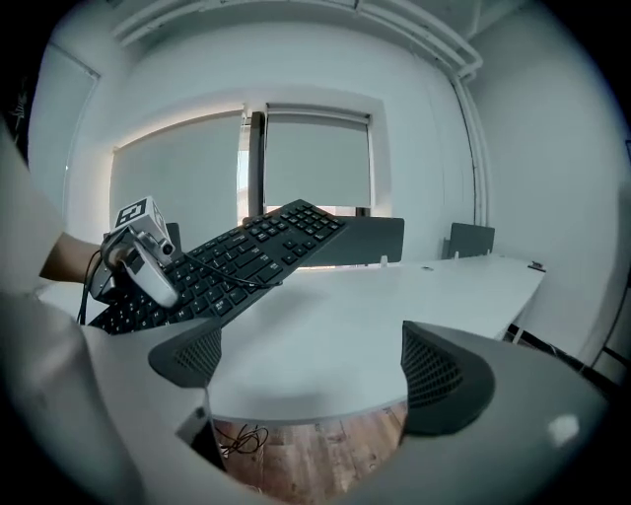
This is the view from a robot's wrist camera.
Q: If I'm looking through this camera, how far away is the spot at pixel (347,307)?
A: 38.4 centimetres.
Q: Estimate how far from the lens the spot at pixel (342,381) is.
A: 17.7 centimetres.
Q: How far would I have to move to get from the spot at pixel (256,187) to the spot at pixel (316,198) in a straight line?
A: 38.4 centimetres.
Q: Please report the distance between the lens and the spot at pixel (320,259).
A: 67.4 centimetres.
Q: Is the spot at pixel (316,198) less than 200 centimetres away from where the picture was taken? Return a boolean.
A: True
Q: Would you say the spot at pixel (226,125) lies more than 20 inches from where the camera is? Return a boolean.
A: True
